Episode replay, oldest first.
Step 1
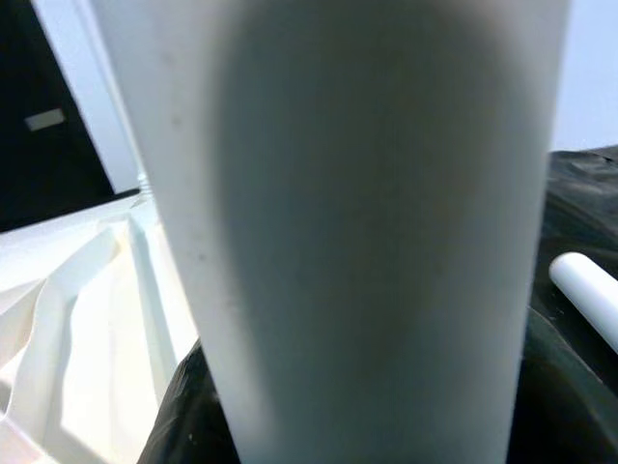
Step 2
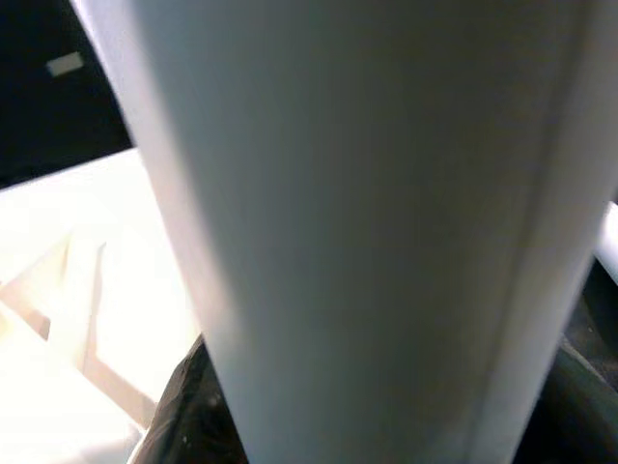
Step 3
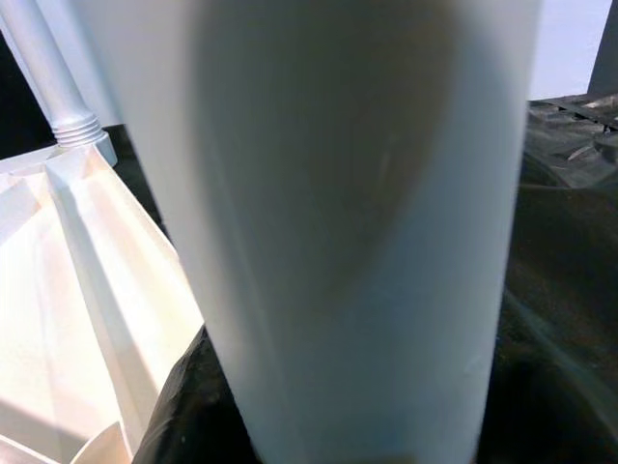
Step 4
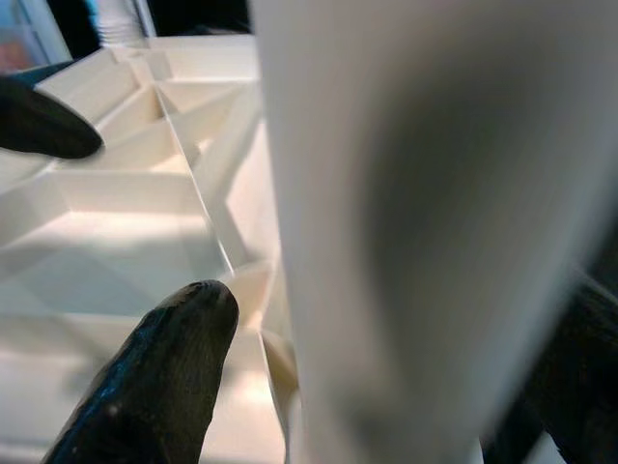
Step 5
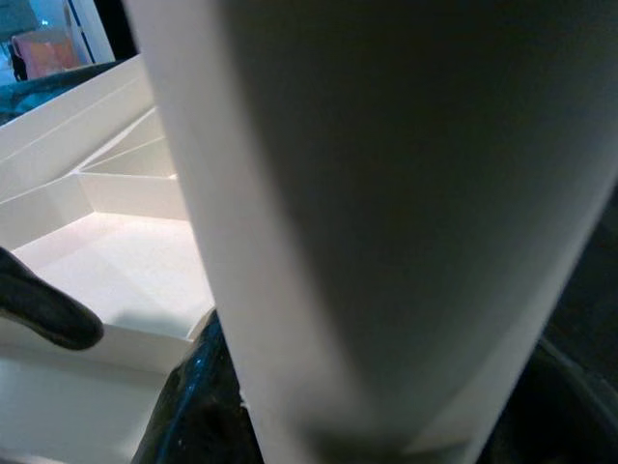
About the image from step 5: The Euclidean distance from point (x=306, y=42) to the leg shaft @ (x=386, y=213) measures 0.021 m.
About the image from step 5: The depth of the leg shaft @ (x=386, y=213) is 0.046 m.
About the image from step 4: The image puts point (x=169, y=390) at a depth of 0.066 m.
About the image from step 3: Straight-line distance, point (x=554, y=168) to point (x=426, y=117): 0.352 m.
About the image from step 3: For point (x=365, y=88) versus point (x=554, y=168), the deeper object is point (x=554, y=168).
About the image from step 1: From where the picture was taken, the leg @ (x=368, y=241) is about 0.048 m away.
